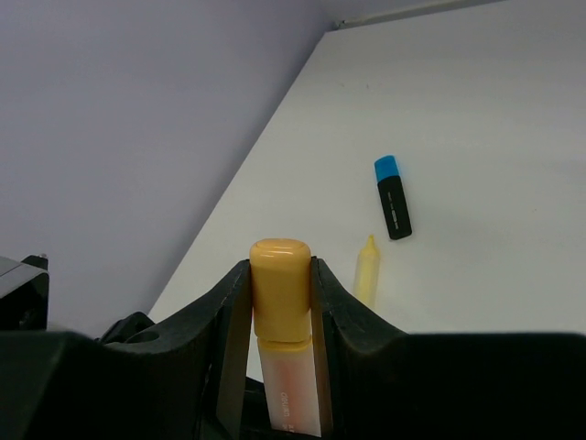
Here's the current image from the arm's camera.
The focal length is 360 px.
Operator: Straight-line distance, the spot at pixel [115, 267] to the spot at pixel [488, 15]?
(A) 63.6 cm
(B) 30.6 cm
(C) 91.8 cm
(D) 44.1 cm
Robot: A
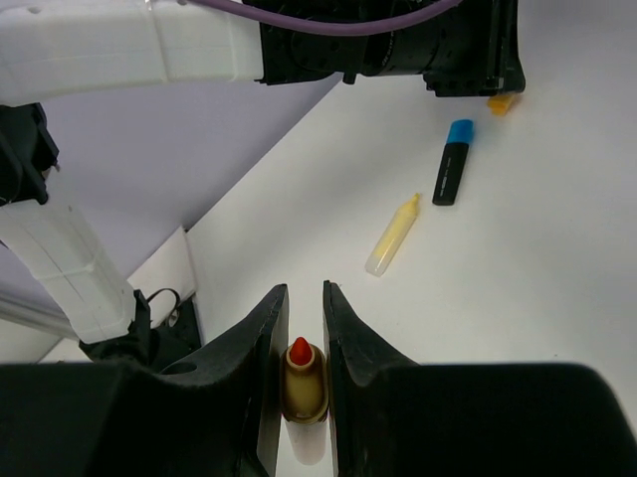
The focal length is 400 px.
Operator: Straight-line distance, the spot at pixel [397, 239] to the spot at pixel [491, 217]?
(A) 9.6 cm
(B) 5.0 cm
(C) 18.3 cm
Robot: A
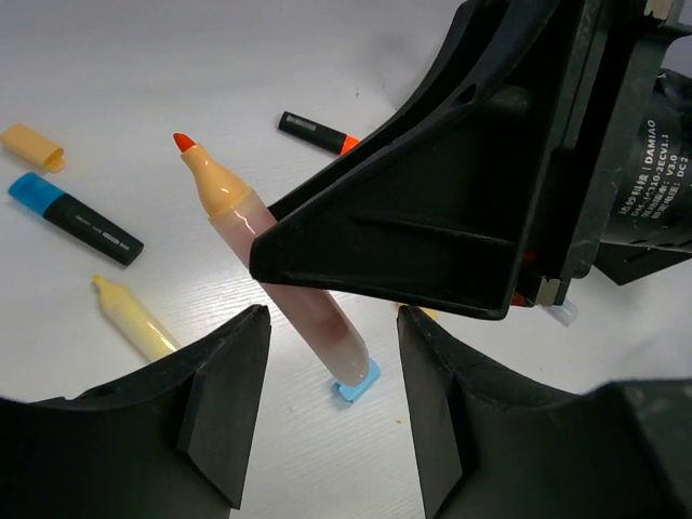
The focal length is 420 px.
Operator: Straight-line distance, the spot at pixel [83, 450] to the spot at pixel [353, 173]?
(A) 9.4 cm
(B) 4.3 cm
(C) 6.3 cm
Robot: A
